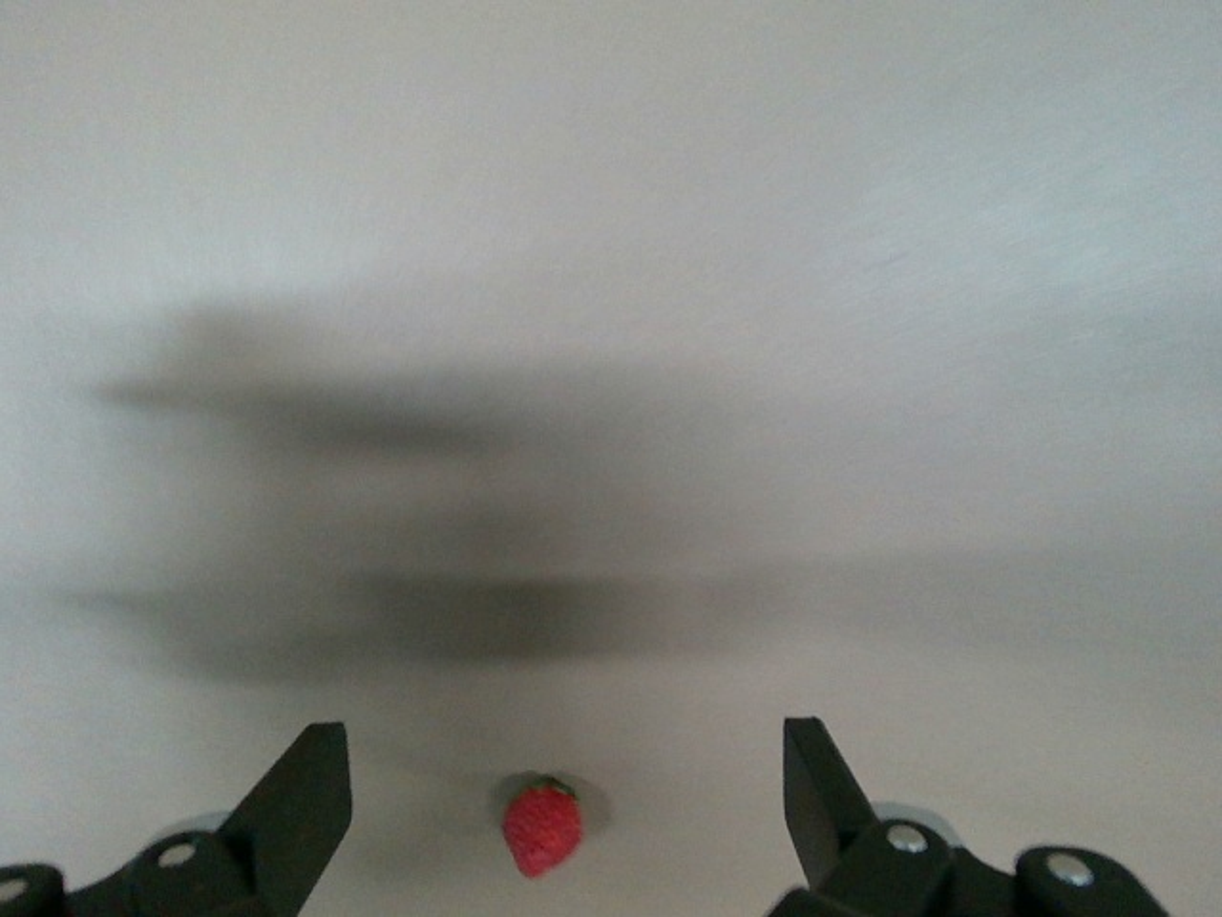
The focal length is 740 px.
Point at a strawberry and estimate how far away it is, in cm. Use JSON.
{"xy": [541, 826], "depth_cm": 29.7}
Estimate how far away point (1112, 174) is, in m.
0.237
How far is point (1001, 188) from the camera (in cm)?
24.4
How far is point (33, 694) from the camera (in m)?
0.355
